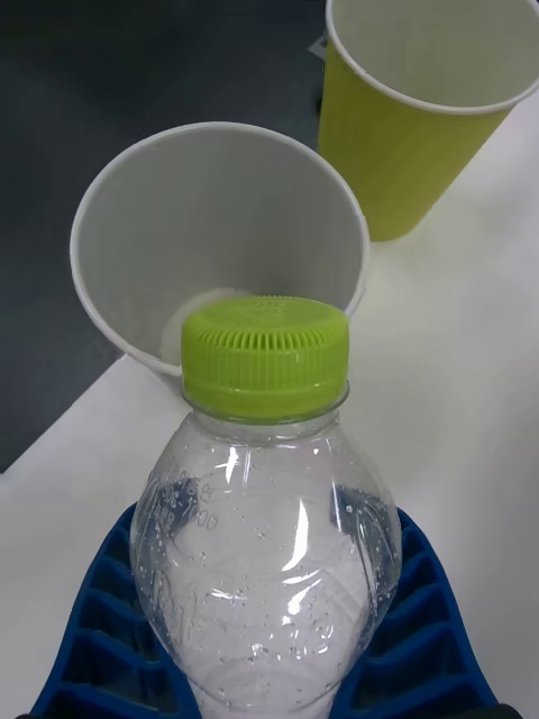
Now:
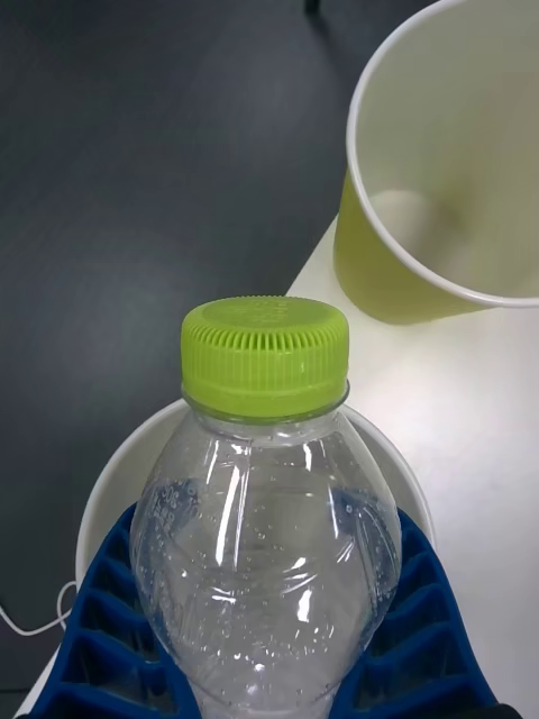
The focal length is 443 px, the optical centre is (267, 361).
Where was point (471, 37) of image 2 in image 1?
out of view
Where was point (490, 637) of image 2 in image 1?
[431, 517]
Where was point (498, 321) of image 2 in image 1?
[446, 250]
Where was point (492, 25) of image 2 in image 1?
out of view
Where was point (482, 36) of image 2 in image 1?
out of view
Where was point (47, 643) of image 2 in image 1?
out of view
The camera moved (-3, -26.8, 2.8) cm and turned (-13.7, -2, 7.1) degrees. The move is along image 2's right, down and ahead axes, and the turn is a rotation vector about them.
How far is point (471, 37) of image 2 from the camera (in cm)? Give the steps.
Match in image 1: out of view, so can't triangulate
Depth by eye ≈ 30.0 cm
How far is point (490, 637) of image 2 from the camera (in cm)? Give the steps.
Match in image 1: (431, 517)
Lens distortion: small
Without the rotation = (431, 517) rotated by (13.7, 2, -7.1) degrees = (452, 386)
Disparity in y = 386 - 637 = -251 px
Pixels from centre = 386 - 361 = 25 px
Depth = (focal length * move down - pixels from centre * move ahead) / disparity = (443 * (-26.8) - 25 * 2.8) / (-251) = (-11872.4 - 70) / (-251) = -11942.4 / (-251) = 47.6 cm
